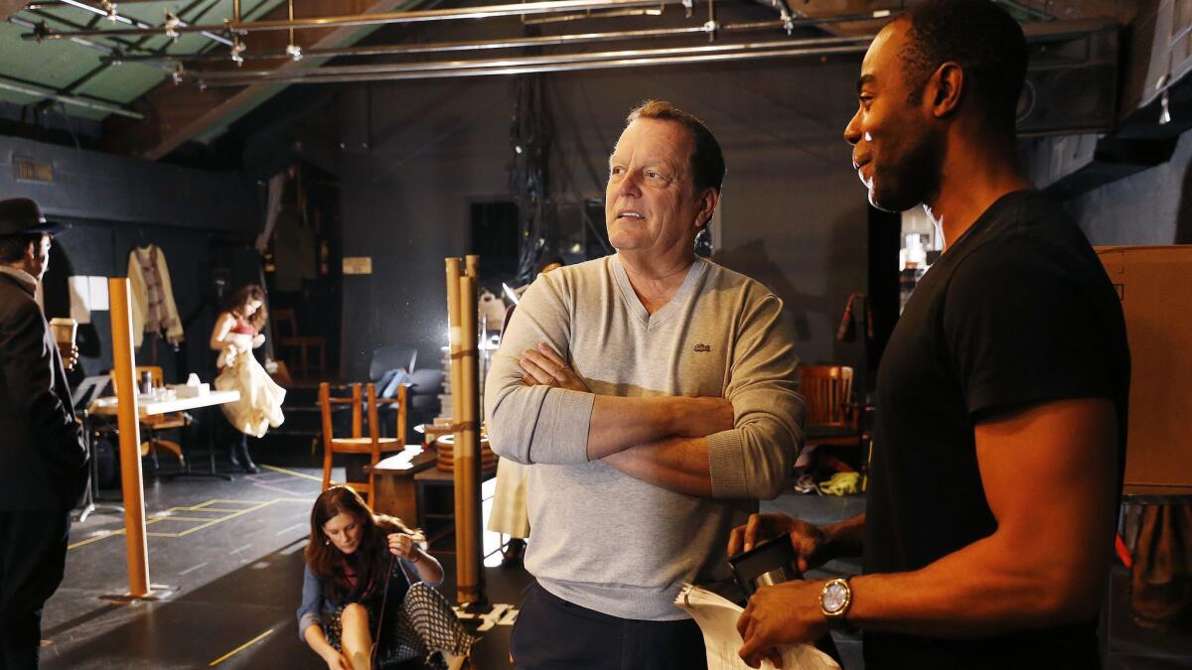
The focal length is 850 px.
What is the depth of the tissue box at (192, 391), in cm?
611.3
